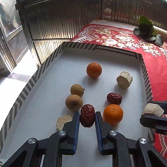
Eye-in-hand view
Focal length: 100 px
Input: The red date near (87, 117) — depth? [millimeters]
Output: 111 millimeters
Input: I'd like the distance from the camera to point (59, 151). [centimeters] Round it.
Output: 6 centimeters
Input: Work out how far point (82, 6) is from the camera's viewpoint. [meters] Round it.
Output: 0.59 meters
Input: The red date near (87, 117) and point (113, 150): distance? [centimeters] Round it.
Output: 5 centimeters
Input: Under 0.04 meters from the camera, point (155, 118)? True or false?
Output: false
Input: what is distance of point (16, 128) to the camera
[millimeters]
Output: 138 millimeters
